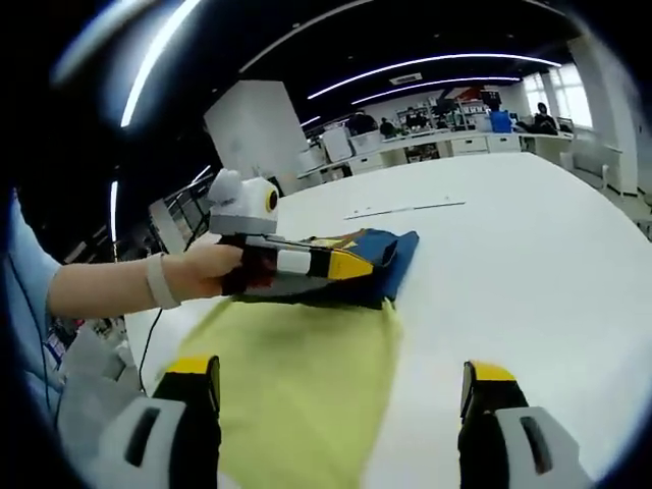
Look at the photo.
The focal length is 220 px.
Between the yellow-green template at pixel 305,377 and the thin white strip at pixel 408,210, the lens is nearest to the yellow-green template.
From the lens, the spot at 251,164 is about 2.62m away.
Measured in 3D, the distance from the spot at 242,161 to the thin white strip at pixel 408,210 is 2.97m.
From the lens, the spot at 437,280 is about 0.24m away.
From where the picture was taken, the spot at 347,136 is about 2.15m away.
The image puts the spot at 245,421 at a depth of 0.15m.
